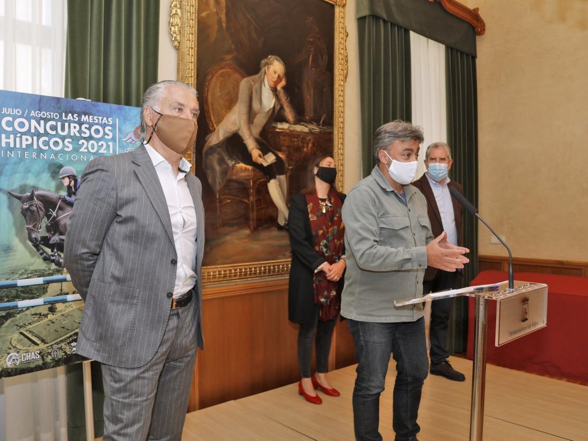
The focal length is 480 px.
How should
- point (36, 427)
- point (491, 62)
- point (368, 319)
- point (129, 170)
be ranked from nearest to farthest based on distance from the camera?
point (129, 170)
point (368, 319)
point (36, 427)
point (491, 62)

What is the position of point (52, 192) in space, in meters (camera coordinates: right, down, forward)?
(-1.02, -0.12, 1.99)

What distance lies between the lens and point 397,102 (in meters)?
4.06

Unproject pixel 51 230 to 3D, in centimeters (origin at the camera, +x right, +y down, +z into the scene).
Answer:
(-102, 4, 198)

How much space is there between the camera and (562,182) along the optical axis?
4317mm

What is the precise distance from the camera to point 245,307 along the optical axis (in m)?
3.15

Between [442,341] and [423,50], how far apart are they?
8.56ft

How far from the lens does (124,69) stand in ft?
8.37

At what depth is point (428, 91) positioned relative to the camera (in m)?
4.49

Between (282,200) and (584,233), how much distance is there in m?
2.75

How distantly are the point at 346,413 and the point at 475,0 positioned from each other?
4.32 metres

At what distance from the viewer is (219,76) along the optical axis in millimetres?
2970

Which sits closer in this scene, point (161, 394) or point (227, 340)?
point (161, 394)

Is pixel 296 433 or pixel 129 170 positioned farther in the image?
pixel 296 433

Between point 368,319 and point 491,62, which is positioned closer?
point 368,319

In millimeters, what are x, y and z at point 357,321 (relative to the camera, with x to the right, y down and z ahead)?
(257, 413, 1959)

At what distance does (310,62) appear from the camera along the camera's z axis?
3520 mm

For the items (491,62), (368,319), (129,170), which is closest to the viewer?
(129,170)

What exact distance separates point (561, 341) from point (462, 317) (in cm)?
110

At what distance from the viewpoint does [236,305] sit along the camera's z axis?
3.11 metres

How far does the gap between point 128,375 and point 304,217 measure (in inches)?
66.6

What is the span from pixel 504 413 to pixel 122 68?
9.40 ft

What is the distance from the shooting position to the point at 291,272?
2950mm
